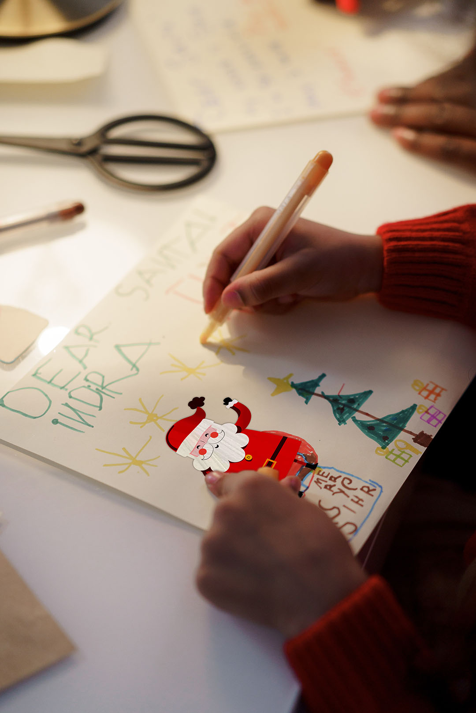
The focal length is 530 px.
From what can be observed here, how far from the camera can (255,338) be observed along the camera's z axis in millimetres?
529

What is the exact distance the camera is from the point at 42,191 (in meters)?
0.64

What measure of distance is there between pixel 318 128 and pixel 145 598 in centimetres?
64

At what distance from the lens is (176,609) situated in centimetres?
36

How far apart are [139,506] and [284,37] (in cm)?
78

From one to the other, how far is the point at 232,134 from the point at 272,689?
649mm

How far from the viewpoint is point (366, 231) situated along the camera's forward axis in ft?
2.05

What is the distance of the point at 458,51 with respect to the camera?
873 millimetres

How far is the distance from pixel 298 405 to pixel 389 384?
89 millimetres

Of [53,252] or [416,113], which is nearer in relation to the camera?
[53,252]

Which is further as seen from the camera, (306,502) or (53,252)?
(53,252)

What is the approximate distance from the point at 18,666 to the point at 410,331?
1.41 feet

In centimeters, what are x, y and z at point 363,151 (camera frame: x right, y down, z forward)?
(17, -28, 72)

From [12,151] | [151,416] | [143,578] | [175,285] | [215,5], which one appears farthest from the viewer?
[215,5]

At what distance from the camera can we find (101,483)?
41cm

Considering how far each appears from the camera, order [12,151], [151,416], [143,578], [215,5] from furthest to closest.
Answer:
[215,5] → [12,151] → [151,416] → [143,578]

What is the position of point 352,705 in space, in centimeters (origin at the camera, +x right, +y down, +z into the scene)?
(7, 22, 34)

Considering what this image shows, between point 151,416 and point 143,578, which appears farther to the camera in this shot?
point 151,416

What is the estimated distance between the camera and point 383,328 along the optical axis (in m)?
0.54

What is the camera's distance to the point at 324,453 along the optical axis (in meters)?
0.43

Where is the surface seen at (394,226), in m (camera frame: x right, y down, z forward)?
(0.17, -0.14, 0.58)

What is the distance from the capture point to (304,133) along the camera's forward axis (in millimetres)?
738

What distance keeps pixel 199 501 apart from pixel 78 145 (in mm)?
493
